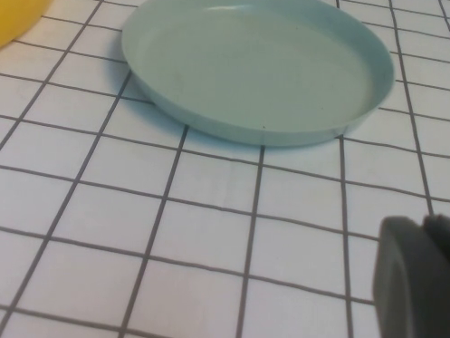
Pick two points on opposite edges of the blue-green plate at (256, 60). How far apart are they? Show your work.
Real size: about 18.8 cm
Edges: (121, 42), (392, 87)
Size in the image = sqrt((392 - 121)^2 + (87 - 42)^2) = 275 px
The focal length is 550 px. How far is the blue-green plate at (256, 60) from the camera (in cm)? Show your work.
Depth = focal length * real size / size in the image = 550 * 18.8 / 275 = 37.6 cm
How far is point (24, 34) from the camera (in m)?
0.409
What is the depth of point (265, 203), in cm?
31.0
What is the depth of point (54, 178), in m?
0.311
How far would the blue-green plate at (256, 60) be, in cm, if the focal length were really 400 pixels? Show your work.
Depth = focal length * real size / size in the image = 400 * 18.8 / 275 = 27.3 cm
